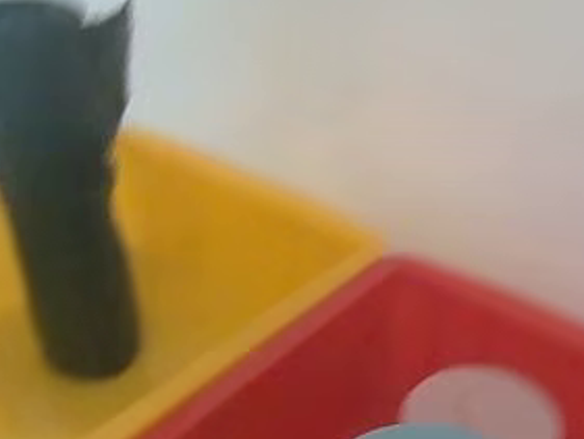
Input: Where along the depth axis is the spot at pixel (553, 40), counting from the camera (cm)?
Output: 34.4 cm
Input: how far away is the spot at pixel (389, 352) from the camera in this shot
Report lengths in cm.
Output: 32.1 cm
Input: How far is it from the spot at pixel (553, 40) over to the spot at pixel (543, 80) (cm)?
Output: 1.8 cm
